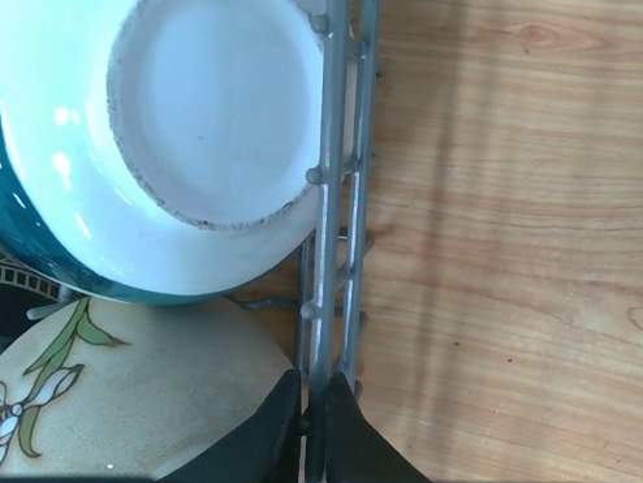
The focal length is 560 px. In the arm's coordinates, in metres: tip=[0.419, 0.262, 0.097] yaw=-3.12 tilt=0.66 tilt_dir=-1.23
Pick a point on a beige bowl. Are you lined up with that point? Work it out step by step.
Beige bowl: pixel (132, 389)
Where the gripper would land if lowered straight down: (368, 314)
Gap right in the image ~ -0.047 m
Gap up in the image ~ -0.002 m
Image right, in the arm's axes = (cos(yaw), sin(yaw)) = (cos(-3.12), sin(-3.12)) = (-1.000, -0.022)
Image up, in the arm's axes = (-sin(yaw), cos(yaw)) = (0.022, -1.000)
Move = gap right * image right + gap up * image up = -0.047 * (-1.000, -0.022) + (-0.002) * (0.022, -1.000) = (0.047, 0.003) m
Goal = tip + move = (0.419, 0.262) + (0.047, 0.003) = (0.466, 0.265) m
Length of the move = sqrt(0.047**2 + 0.003**2) = 0.047 m
Lined up (within 0.02 m)? 0.047 >= 0.02, so no
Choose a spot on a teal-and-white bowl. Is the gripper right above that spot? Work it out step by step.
Teal-and-white bowl: pixel (117, 142)
Where the gripper would land if lowered straight down: (368, 314)
Gap right in the image ~ -0.030 m
Gap up in the image ~ 0.060 m
Image right, in the arm's axes = (cos(yaw), sin(yaw)) = (cos(-3.12), sin(-3.12)) = (-1.000, -0.022)
Image up, in the arm's axes = (-sin(yaw), cos(yaw)) = (0.022, -1.000)
Move = gap right * image right + gap up * image up = -0.030 * (-1.000, -0.022) + 0.060 * (0.022, -1.000) = (0.031, -0.059) m
Goal = tip + move = (0.419, 0.262) + (0.031, -0.059) = (0.450, 0.203) m
Length of the move = sqrt(0.031**2 + (-0.059)**2) = 0.067 m
Lined up (within 0.02 m)? 0.067 >= 0.02, so no
